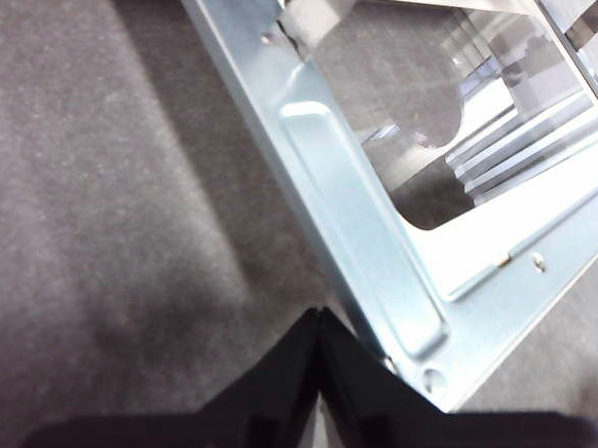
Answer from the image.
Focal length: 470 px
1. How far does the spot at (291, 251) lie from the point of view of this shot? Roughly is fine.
Approximately 17 centimetres.
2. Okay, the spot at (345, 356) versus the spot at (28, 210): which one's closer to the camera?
The spot at (345, 356), I think.
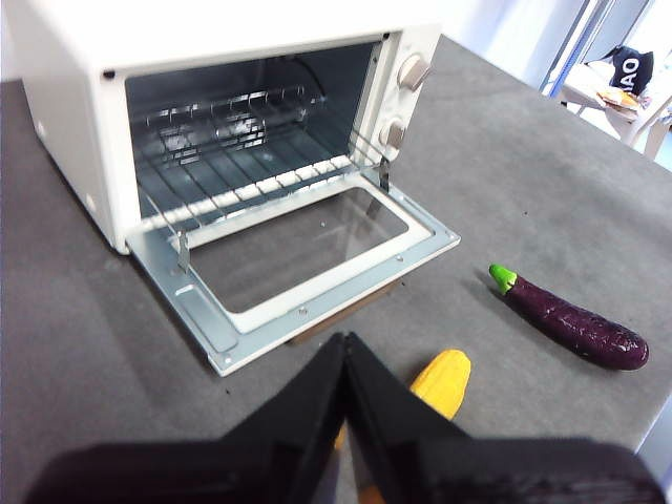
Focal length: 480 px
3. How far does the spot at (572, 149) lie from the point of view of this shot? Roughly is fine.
Approximately 81 centimetres.
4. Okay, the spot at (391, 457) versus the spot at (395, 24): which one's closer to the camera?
The spot at (391, 457), I think.
